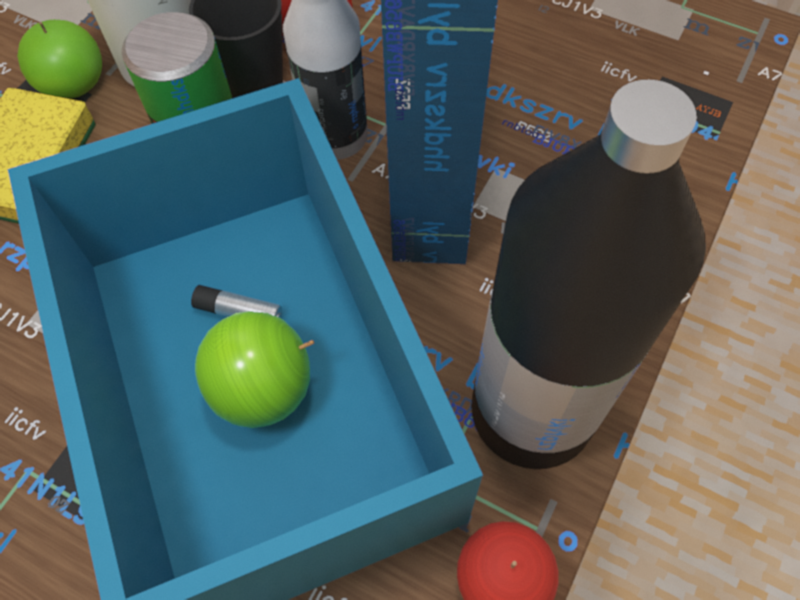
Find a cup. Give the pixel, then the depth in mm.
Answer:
(249, 52), 623 mm

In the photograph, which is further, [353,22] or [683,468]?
[683,468]

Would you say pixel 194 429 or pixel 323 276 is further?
pixel 323 276

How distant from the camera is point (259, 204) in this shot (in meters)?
0.62

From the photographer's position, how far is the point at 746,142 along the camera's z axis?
2.166 ft

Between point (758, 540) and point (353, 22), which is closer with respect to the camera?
point (353, 22)

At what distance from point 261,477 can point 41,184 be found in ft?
0.80

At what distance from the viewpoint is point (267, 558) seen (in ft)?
1.29

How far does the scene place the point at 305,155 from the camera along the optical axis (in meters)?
0.56

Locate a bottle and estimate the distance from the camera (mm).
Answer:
[587, 279], 319 mm

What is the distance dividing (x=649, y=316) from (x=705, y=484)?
0.99m

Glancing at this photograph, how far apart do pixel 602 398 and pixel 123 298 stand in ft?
1.21

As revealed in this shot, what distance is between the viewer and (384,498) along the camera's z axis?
0.41m

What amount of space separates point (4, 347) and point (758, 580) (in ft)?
3.47

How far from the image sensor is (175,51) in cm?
55.2

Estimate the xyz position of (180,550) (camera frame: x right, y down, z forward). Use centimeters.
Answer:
(-14.3, 16.3, 50.9)

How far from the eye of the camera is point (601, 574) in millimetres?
1146

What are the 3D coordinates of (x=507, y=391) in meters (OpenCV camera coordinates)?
(0.061, 0.052, 0.441)

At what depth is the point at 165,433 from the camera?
1.792ft
